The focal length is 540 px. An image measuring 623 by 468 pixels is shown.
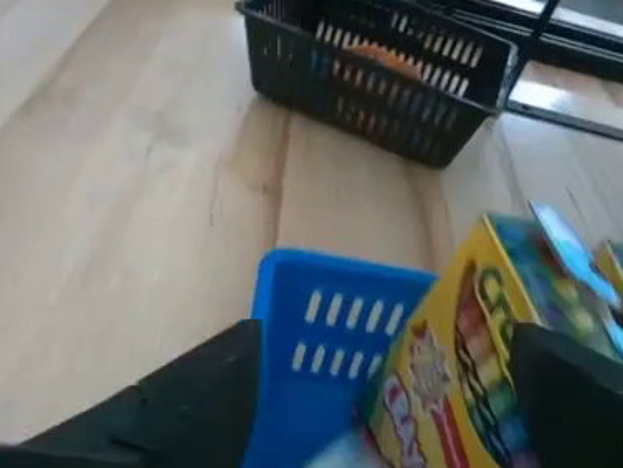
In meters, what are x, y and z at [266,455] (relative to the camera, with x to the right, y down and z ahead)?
(-0.015, 0.074, 0.177)

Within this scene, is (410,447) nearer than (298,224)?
Yes

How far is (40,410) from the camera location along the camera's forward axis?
175mm

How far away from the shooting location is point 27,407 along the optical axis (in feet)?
0.57

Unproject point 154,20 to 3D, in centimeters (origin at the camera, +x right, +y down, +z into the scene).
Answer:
(-10.8, -14.7, 37.9)

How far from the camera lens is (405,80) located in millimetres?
285

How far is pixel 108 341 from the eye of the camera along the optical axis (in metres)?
0.20

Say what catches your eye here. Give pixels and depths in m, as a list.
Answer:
- black slotted plastic bin [375,68]: 0.287 m

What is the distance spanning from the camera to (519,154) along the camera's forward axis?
0.36 m

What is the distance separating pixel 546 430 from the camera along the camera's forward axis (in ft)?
0.28

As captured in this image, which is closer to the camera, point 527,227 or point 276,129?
point 527,227

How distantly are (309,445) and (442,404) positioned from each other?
61 millimetres

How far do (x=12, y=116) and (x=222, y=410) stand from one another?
254 millimetres

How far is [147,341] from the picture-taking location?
0.20 metres

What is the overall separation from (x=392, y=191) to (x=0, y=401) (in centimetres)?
20.5

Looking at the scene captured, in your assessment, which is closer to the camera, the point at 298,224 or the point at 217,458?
the point at 217,458

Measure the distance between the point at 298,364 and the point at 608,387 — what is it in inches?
5.27

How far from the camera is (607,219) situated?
0.32m
